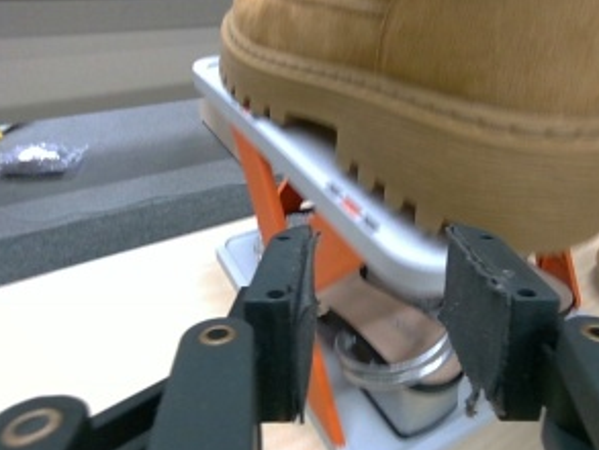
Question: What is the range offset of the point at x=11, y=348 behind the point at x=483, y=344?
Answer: 250mm.

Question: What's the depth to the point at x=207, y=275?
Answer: 396mm.

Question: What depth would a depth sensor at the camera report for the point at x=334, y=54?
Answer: 187mm.

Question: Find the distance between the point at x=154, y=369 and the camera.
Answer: 317mm.

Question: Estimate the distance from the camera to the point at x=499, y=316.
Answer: 74mm.

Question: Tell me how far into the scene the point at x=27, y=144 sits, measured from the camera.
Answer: 1944mm.

